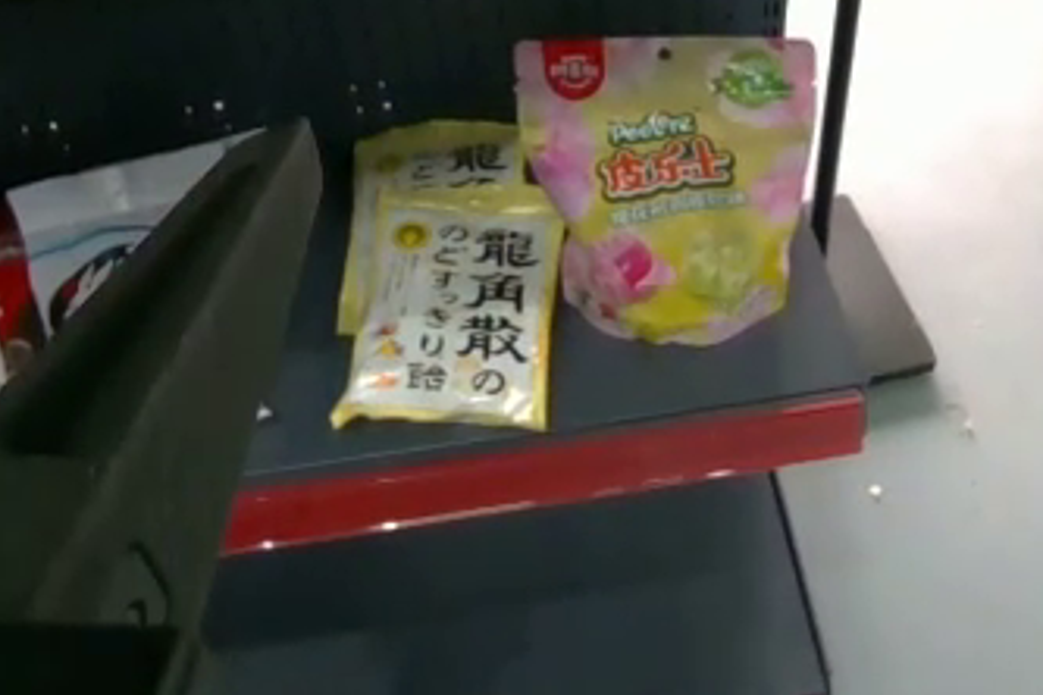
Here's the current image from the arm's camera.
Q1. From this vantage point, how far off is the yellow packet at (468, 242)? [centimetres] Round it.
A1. Roughly 73 centimetres

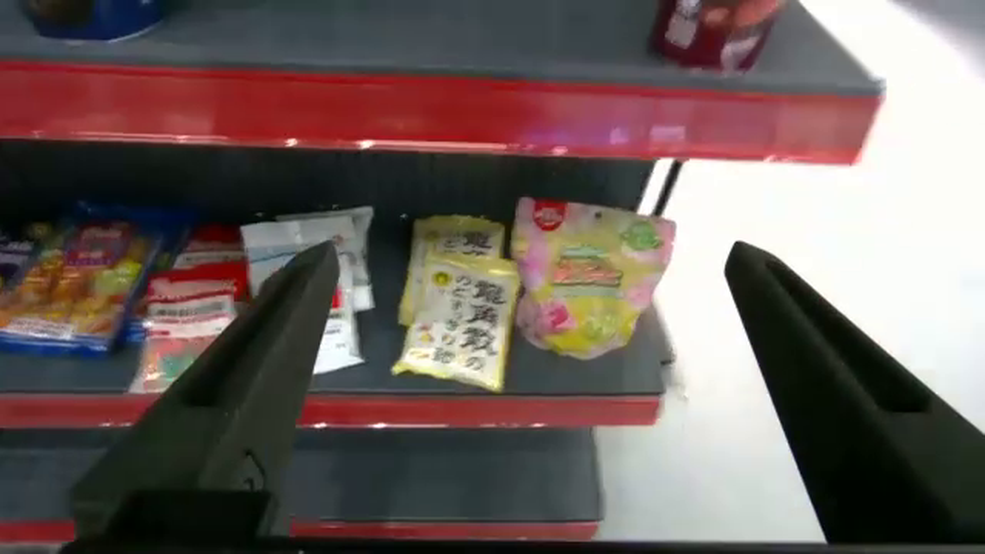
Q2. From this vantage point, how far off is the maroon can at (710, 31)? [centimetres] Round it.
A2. Roughly 28 centimetres

